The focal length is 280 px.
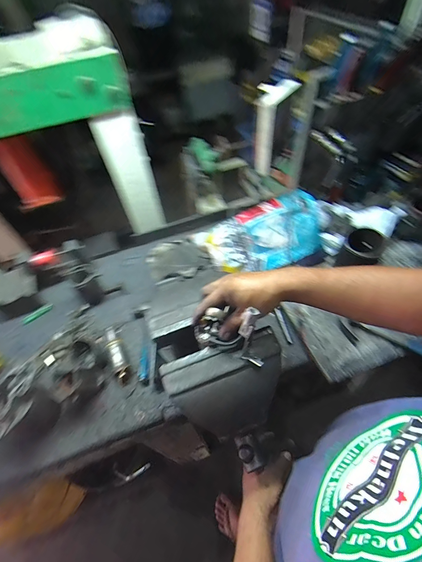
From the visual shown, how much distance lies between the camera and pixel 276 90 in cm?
60.7

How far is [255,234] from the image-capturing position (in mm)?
802

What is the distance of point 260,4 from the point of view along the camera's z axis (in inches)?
49.52

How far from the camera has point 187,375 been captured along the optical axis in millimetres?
437

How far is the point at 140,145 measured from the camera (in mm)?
854

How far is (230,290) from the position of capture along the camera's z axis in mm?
421

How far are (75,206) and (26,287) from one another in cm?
54.7

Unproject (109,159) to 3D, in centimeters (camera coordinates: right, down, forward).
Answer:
(-30.9, -36.9, 84.3)

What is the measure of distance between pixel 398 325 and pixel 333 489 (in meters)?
0.230

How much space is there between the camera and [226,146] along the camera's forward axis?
3.683ft

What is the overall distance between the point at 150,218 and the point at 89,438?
725 millimetres

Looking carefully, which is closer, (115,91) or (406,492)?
(406,492)

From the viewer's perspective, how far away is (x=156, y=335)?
0.485 meters

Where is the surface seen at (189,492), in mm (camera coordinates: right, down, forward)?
(-92, 919, 1207)

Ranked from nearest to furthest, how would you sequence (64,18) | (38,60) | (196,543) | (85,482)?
(64,18) → (38,60) → (85,482) → (196,543)

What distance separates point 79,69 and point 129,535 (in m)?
1.614

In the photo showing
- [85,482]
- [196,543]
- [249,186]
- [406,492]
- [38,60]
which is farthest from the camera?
[249,186]

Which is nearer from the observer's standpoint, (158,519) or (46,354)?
(46,354)

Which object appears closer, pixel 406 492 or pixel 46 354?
pixel 406 492

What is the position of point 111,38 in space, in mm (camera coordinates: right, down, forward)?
(-269, -653, 747)

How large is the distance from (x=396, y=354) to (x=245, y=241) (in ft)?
1.547

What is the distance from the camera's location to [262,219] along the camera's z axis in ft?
2.636

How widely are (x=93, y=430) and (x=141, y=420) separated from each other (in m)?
0.116
